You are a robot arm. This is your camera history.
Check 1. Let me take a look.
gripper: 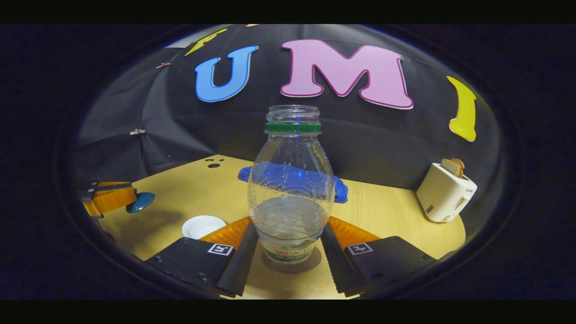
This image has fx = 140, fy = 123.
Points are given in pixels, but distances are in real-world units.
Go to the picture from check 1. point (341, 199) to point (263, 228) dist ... 30.1 centimeters
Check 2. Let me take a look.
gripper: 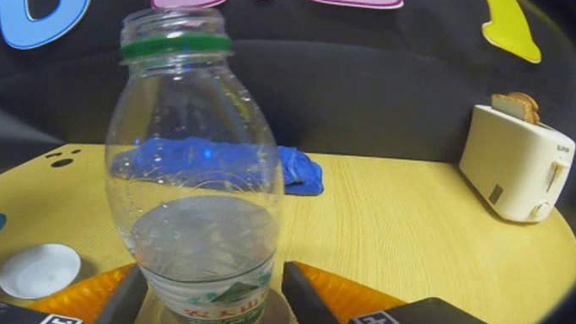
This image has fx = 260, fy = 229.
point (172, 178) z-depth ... 7.4 centimeters
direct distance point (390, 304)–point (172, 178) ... 11.1 centimeters
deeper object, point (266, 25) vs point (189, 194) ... Point (266, 25)
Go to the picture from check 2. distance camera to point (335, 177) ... 40.5 centimeters
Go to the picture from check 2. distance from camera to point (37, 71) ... 36.5 centimeters
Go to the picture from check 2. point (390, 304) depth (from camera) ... 9.0 centimeters
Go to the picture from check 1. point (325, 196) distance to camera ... 9.4 centimeters
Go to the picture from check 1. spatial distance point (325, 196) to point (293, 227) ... 3.5 centimeters
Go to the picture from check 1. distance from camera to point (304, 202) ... 8.8 centimeters
